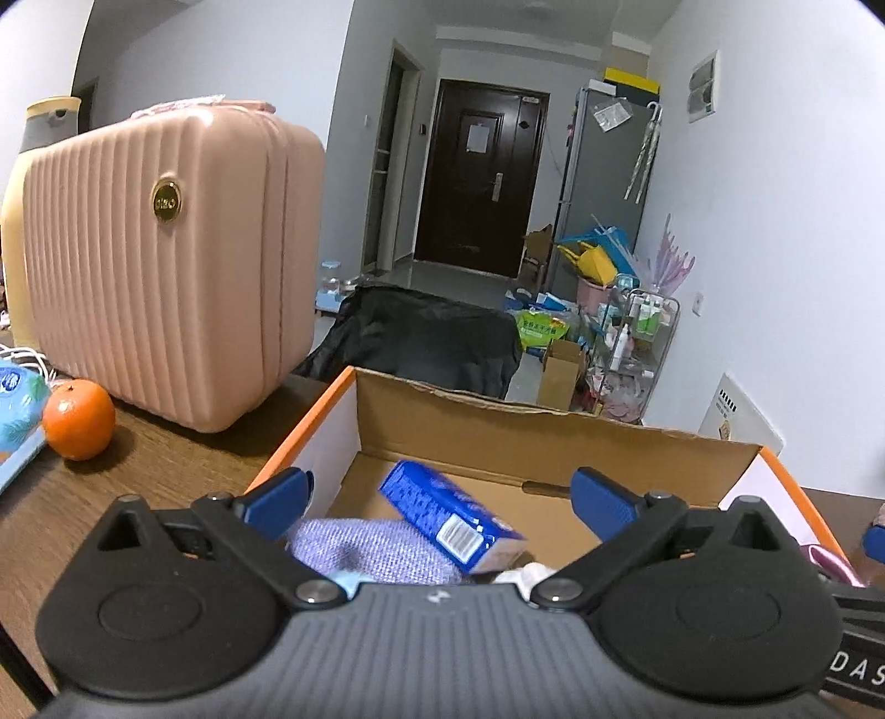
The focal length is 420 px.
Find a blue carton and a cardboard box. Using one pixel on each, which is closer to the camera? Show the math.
Blue carton: at (480, 542), depth: about 18.5 cm
Cardboard box: at (563, 358), depth: about 196.0 cm
Depths: 18.5 < 196.0
Closer: blue carton
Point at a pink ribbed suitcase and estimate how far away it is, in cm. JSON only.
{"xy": [173, 228], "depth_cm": 20.1}
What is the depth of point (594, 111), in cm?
217.7
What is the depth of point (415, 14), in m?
2.638
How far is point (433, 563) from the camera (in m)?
0.175
